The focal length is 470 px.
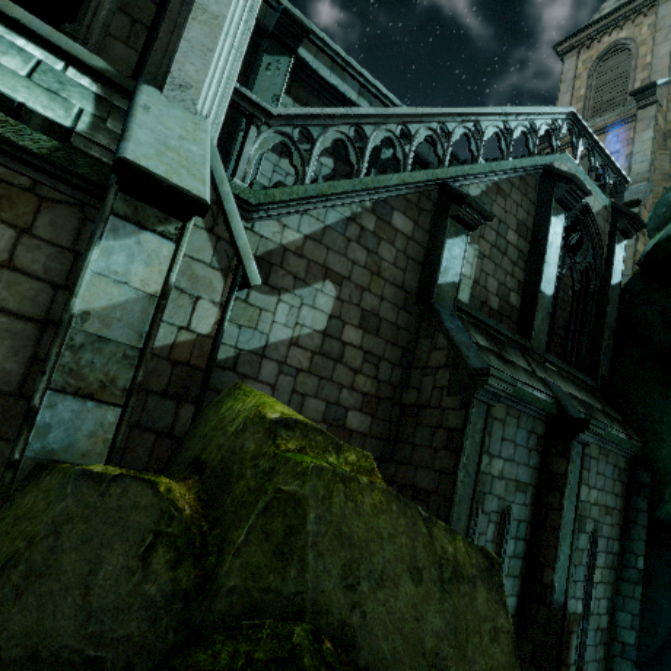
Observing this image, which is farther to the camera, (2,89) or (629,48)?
(629,48)

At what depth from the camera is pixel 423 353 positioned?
7.99 metres

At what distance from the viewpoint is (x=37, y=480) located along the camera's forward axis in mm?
3464

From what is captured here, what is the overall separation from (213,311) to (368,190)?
3.72 meters

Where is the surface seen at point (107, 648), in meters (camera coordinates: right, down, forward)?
(-1.22, 1.68, 2.42)

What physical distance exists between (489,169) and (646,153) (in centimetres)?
1144

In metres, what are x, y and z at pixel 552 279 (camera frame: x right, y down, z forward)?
(4.96, -1.25, 10.59)

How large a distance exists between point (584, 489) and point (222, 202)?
9.26 metres

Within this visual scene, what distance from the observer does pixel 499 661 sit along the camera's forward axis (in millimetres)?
2822

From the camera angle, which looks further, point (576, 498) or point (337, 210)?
point (576, 498)

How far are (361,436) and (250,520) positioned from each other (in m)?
4.95

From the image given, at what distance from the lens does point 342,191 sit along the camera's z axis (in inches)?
296

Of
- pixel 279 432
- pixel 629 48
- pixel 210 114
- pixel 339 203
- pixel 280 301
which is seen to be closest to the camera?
pixel 279 432

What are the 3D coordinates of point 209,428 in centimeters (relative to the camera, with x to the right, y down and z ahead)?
(-113, 84, 419)

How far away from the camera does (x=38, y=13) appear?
11.5 m

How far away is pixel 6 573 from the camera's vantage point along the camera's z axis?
2751 millimetres

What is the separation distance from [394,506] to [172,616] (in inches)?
57.6

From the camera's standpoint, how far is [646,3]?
20396 mm

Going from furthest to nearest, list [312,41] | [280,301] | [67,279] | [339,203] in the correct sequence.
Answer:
[312,41] → [339,203] → [280,301] → [67,279]

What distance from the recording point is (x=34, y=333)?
3.97 m

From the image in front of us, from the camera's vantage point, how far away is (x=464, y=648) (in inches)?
107

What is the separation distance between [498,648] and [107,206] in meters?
4.45

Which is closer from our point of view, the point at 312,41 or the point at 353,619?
the point at 353,619
